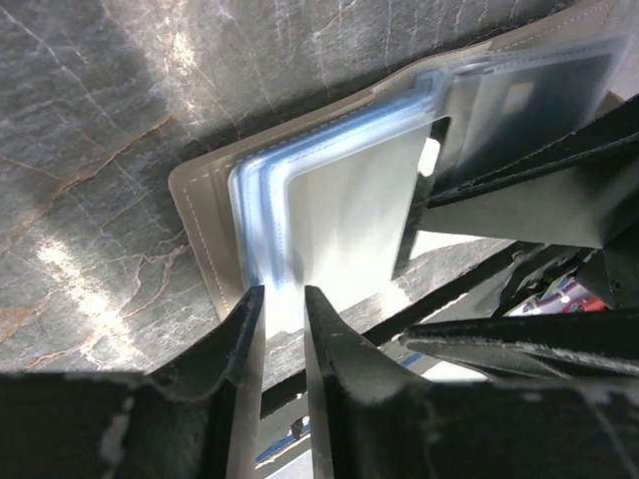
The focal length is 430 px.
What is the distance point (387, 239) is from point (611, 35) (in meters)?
0.12

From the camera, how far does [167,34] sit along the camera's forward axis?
3.24 inches

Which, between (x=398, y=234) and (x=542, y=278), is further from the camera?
(x=542, y=278)

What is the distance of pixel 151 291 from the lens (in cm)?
12.8

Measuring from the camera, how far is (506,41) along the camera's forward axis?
0.455ft

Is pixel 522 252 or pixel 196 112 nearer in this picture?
pixel 196 112

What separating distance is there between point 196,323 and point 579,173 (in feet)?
0.45

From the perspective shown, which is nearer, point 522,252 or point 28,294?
point 28,294

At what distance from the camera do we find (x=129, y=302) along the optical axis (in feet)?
0.41

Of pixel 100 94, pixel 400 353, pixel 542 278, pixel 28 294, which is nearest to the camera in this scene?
pixel 100 94

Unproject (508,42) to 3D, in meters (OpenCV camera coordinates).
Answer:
(0.059, -0.062, 0.139)

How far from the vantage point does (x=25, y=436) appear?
0.095 feet

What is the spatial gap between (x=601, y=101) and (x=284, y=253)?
0.14 metres

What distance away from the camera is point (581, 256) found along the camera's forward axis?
0.37 meters

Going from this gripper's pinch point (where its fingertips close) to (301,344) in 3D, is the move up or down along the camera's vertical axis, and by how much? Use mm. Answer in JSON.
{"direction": "down", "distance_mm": 33}

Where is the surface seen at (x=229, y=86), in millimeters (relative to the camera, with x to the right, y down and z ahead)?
(-21, -35, 98)

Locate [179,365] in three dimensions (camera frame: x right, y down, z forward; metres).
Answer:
(-0.027, 0.024, 0.080)

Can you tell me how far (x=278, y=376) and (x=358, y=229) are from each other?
0.368 feet

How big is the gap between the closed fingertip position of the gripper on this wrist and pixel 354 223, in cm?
3.5

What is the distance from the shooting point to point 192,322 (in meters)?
0.15

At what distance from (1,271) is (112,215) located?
28mm

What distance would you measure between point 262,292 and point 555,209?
0.11 meters

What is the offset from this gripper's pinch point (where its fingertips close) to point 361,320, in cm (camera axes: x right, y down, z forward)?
(3.5, 2.5, 9.0)

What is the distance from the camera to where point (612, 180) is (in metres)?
0.14

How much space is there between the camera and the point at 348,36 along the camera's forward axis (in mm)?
107

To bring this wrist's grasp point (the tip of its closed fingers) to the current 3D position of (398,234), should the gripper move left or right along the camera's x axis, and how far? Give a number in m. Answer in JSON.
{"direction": "right", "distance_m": 0.043}

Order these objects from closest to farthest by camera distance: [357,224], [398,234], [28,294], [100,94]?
[100,94] → [28,294] → [357,224] → [398,234]
